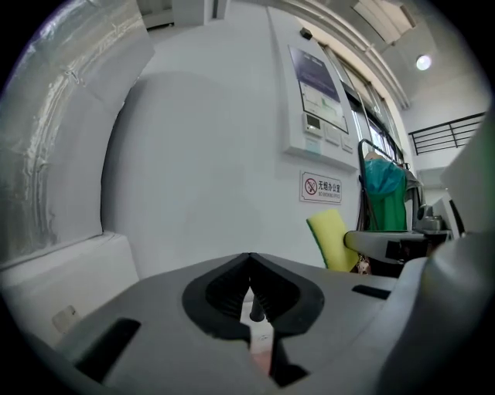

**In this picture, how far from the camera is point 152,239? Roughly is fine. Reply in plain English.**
Along the camera's viewing axis, point 152,239 is 281 mm out.

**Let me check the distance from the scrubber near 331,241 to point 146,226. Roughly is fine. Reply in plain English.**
The scrubber near 331,241 and point 146,226 are 440 mm apart.

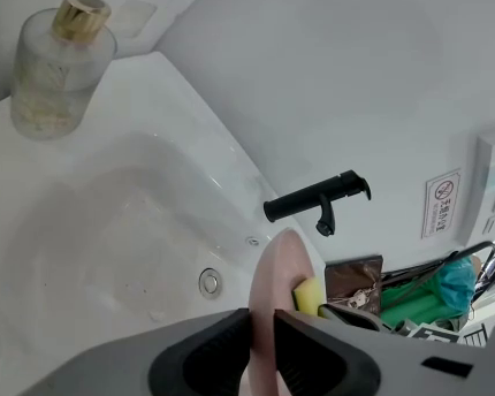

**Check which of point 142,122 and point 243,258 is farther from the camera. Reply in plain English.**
Depth comparison of point 142,122 and point 243,258: the farther is point 243,258.

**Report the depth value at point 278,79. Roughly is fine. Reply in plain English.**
Relative to the camera, point 278,79 sits at a depth of 276 mm.

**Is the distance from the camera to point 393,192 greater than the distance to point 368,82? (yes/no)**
yes

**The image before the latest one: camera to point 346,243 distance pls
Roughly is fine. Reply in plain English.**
Along the camera's viewing axis, point 346,243 is 128 mm out.

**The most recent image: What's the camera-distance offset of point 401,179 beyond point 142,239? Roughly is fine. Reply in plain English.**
From the viewpoint, point 401,179 is farther than point 142,239 by approximately 103 mm.

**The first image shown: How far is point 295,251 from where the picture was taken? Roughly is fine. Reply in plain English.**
From the lens, point 295,251 is about 400 mm away.

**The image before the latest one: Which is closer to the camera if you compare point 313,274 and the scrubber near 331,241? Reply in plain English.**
Between point 313,274 and the scrubber near 331,241, the lens is nearest to point 313,274.

